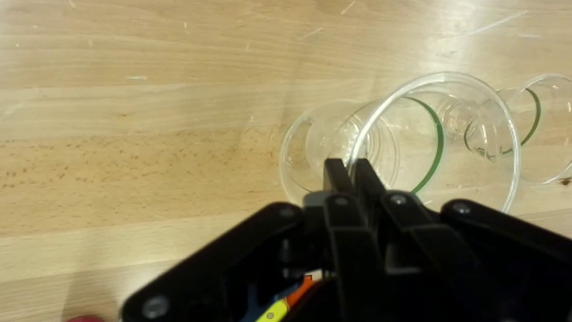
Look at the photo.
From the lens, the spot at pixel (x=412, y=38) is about 37.5 cm away.
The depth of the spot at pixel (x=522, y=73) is 40.3 cm.
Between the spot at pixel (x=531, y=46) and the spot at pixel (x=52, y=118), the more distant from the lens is the spot at pixel (x=531, y=46).
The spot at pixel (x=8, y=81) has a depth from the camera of 31.9 cm.
